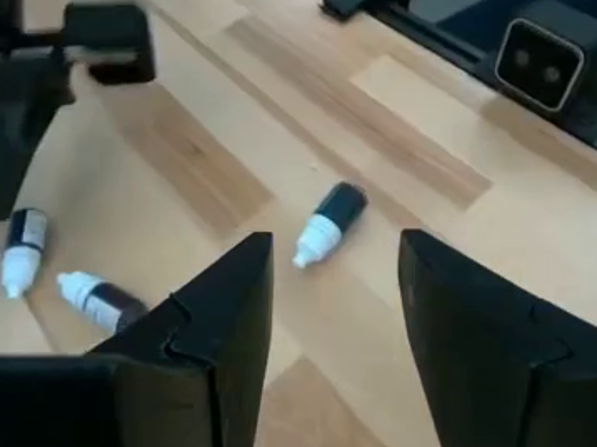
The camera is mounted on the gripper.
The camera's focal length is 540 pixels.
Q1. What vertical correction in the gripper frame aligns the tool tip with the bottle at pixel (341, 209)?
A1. down 5.6 centimetres

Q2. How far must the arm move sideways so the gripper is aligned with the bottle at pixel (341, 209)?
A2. right 1.4 centimetres

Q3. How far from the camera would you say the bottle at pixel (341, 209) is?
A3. 26.4 centimetres

